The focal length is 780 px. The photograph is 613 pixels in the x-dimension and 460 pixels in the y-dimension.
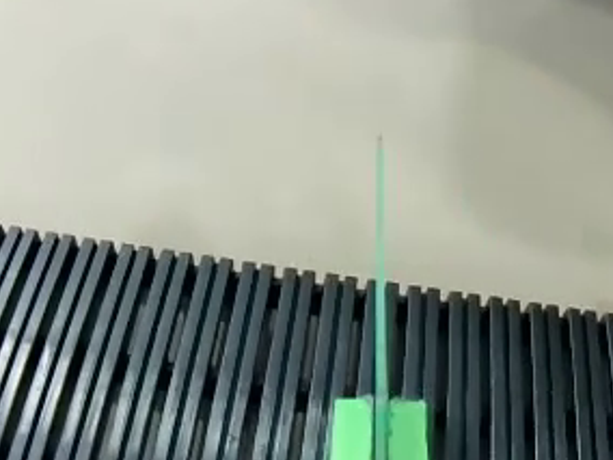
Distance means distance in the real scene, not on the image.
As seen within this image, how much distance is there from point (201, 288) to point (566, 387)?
0.139 m

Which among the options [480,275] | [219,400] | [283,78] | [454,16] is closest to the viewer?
[219,400]

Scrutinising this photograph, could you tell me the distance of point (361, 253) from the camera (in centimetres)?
32.5

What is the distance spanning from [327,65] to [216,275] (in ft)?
0.512

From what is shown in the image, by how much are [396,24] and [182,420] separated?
265 mm

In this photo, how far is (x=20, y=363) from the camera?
0.853 feet

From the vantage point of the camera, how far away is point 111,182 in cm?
34.1

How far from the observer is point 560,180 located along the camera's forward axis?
0.358m

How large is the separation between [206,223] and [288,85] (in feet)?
0.316

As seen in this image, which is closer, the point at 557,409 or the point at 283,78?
the point at 557,409

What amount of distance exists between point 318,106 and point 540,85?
125 mm

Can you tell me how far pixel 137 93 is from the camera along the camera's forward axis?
0.377 meters

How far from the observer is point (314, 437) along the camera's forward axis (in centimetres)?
25.1

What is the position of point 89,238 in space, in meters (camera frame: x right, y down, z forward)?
(-0.085, 0.003, 0.294)

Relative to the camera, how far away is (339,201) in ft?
1.119

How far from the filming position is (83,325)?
27.2cm

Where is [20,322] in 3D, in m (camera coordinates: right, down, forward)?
(-0.106, 0.034, 0.271)

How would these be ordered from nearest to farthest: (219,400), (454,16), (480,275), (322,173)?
(219,400) → (480,275) → (322,173) → (454,16)

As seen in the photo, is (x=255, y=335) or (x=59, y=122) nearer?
(x=255, y=335)

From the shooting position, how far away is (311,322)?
282 millimetres

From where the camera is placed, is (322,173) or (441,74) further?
(441,74)

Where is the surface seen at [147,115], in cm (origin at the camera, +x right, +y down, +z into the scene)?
(-7.7, -5.5, 36.8)

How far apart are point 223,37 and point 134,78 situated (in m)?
0.055
